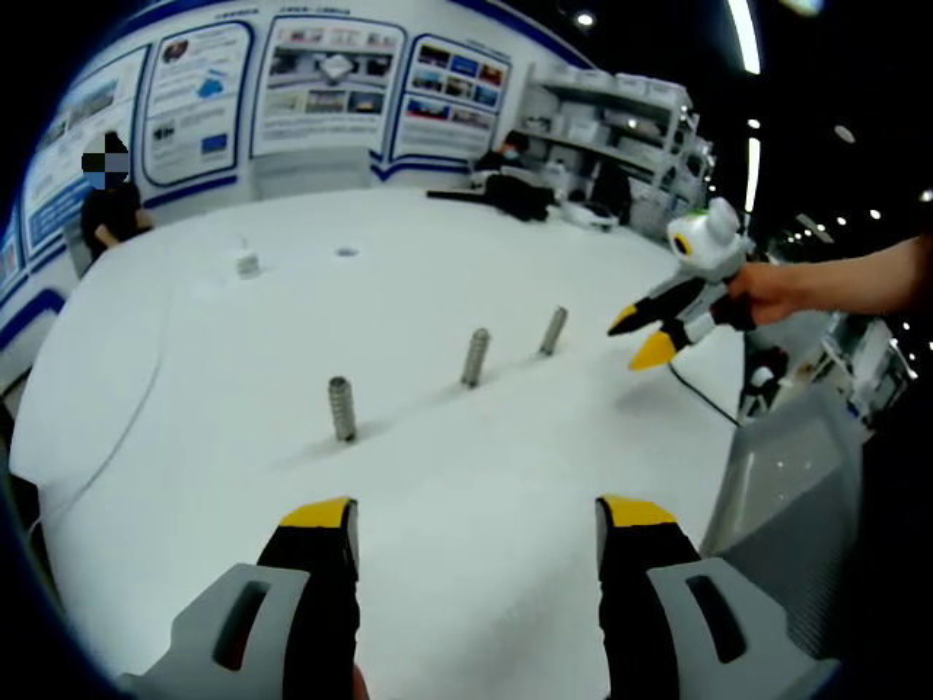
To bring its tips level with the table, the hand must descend 3.2 in.
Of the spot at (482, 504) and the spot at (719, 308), the spot at (719, 308) is higher.
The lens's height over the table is 7.7 in.
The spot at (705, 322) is 4.6 in above the table.
